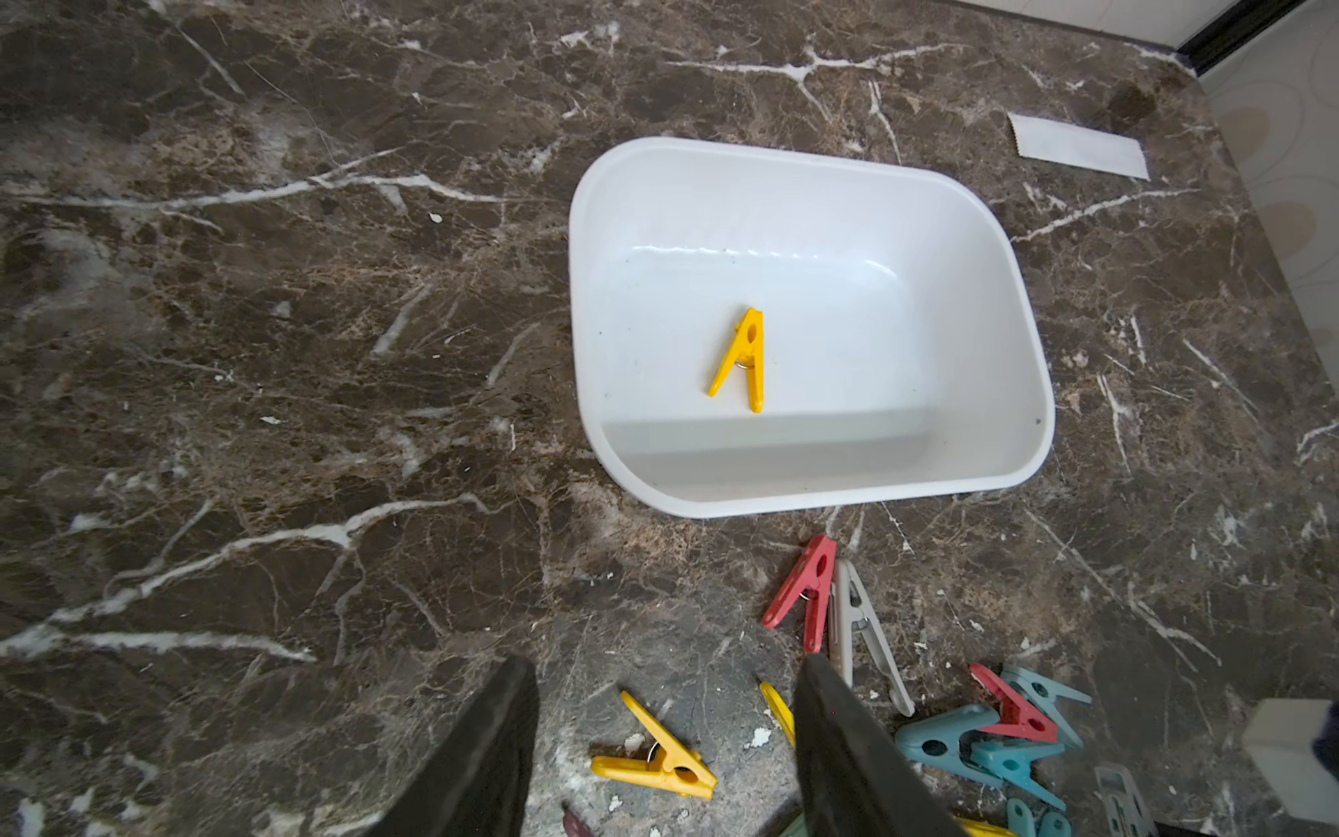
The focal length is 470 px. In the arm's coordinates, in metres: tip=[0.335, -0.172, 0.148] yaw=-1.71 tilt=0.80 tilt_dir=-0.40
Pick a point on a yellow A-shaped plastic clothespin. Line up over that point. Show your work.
Yellow A-shaped plastic clothespin: pixel (676, 771)
Where the gripper would land: (587, 620)
Gap right in the picture ≈ 0.043 m
Gap up in the picture ≈ -0.061 m
Picture right, in the arm's axes = (cos(yaw), sin(yaw)) = (cos(-1.71), sin(-1.71)) = (-0.139, -0.990)
Picture up, in the arm's axes = (-sin(yaw), cos(yaw)) = (0.990, -0.139)
Move = gap right * picture right + gap up * picture up = 0.043 * (-0.139, -0.990) + (-0.061) * (0.990, -0.139) = (-0.066, -0.034) m
New position = tip + move = (0.335, -0.172) + (-0.066, -0.034) = (0.269, -0.206) m
Distance to move = sqrt((-0.066)^2 + (-0.034)^2) = 0.074 m
Lined up to begin with (within 0.02 m)? 0.074 >= 0.02, so no
